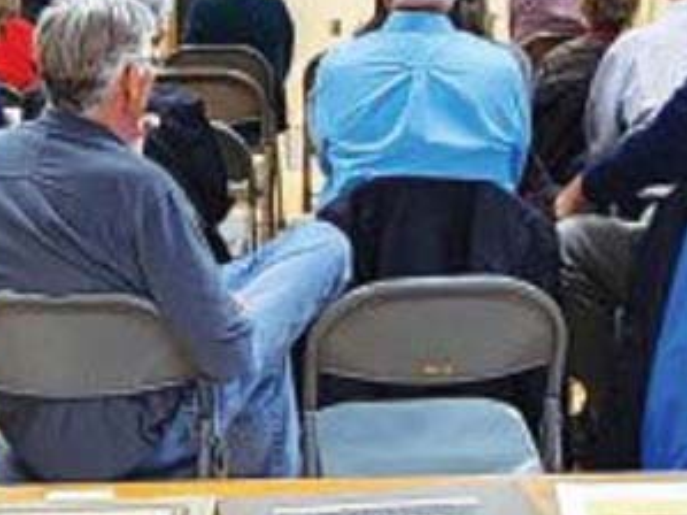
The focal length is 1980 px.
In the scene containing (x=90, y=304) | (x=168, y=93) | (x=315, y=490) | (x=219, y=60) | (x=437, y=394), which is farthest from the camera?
(x=219, y=60)

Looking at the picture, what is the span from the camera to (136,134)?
3.31 metres

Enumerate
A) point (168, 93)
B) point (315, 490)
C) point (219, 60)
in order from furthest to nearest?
point (219, 60), point (168, 93), point (315, 490)

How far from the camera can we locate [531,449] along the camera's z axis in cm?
323

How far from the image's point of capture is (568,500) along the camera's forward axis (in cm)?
211

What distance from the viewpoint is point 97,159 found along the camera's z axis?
3.00 meters

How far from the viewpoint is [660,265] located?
3701 mm

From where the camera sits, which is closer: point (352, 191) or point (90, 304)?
point (90, 304)

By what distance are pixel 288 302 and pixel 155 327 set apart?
16.4 inches

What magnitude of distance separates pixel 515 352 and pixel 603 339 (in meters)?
1.30

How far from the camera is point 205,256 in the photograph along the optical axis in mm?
2959

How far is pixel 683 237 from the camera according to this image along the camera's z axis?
3663mm

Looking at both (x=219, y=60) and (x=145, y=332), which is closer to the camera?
(x=145, y=332)

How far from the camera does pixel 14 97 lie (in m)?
5.70

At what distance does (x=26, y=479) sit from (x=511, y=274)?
1.05 metres

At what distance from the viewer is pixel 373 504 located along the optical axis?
2.08 meters

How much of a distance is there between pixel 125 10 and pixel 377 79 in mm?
889

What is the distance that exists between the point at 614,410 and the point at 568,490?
1901 millimetres

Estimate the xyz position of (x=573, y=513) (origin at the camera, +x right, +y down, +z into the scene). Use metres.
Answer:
(0.24, 0.26, 2.06)

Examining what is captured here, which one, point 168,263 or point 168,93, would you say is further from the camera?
point 168,93

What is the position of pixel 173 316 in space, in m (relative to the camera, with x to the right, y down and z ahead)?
(-0.25, 0.09, 2.91)

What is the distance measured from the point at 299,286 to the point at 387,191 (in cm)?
43

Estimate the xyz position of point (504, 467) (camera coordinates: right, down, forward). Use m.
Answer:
(0.25, 0.33, 3.13)
